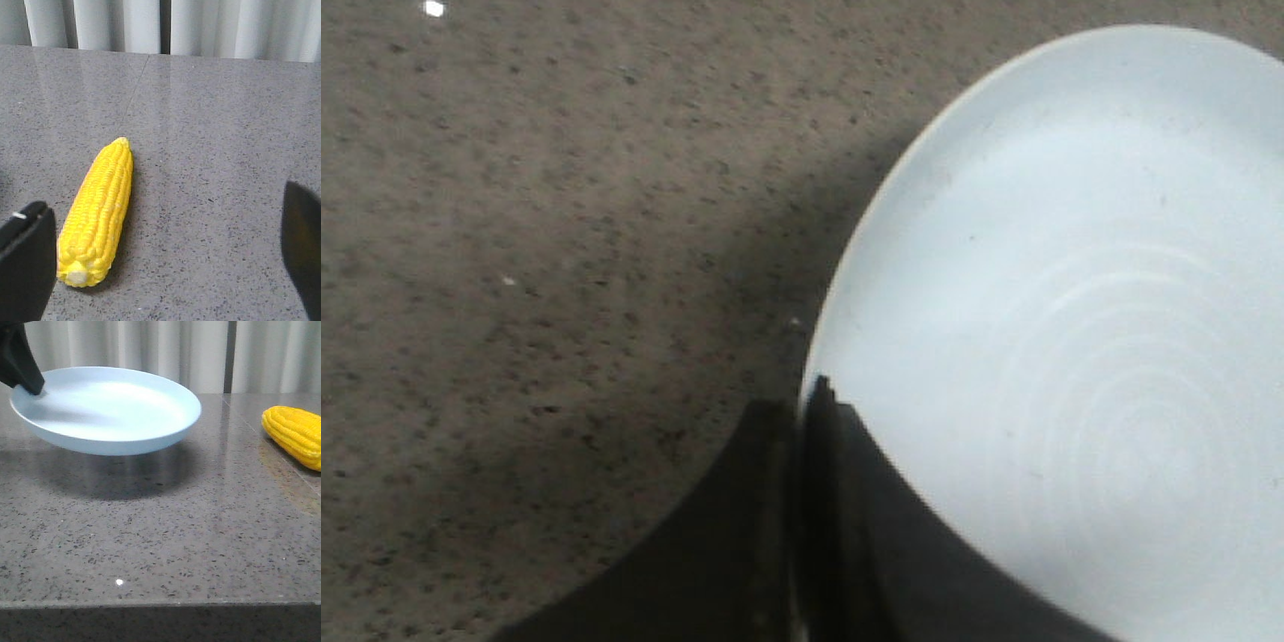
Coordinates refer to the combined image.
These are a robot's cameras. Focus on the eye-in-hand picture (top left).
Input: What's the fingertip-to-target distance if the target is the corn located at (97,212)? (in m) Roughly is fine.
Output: 0.22 m.
